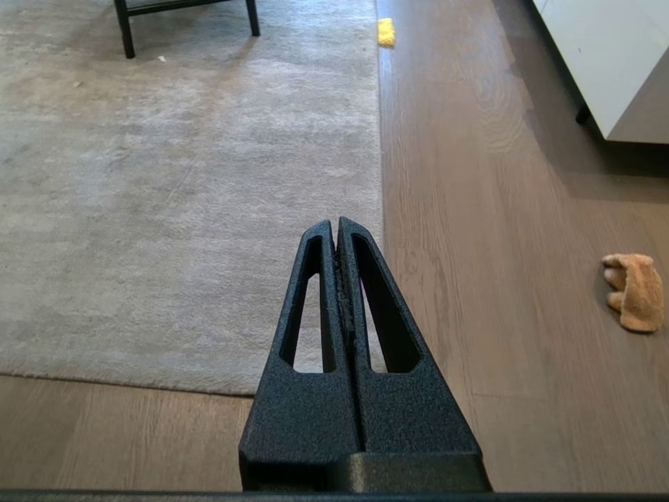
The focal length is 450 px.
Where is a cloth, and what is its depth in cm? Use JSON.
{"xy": [636, 291], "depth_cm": 78.5}
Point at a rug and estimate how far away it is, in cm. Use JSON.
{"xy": [128, 194], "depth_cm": 101.0}
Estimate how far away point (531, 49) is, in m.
1.422
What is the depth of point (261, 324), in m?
0.814
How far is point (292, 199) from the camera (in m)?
1.002
